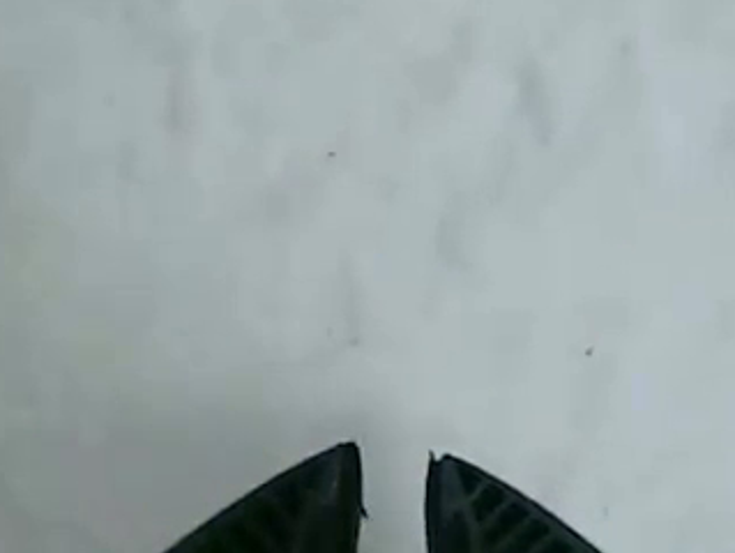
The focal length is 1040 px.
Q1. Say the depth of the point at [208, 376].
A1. 169 mm

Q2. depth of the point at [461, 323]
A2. 170 mm

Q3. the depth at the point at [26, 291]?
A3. 171 mm

